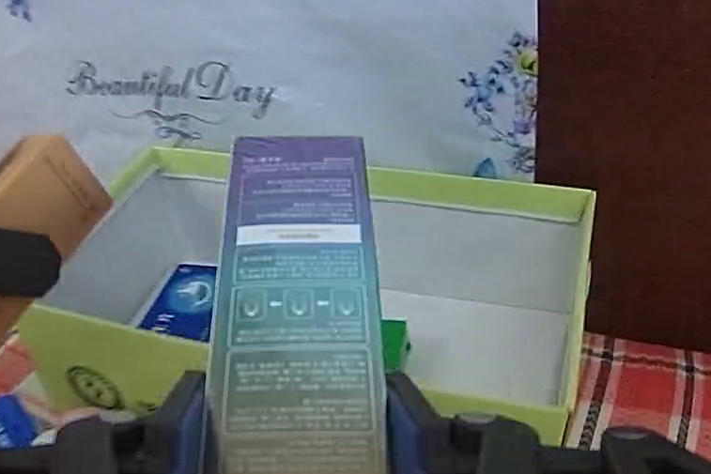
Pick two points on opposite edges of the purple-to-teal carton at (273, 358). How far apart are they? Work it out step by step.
True span ≈ 3.4 cm
Endpoints: (210, 358), (383, 358)
Apparent span = 383 − 210 = 173 px
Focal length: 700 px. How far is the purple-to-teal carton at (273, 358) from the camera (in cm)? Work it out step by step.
Depth = focal length × true span ÷ apparent span = 700 × 3.4 ÷ 173 = 13.8 cm
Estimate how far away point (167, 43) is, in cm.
43.1
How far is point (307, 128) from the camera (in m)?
0.415
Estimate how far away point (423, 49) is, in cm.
35.8
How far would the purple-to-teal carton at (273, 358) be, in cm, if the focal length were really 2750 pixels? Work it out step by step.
Depth = focal length × true span ÷ apparent span = 2750 × 3.4 ÷ 173 = 54.0 cm
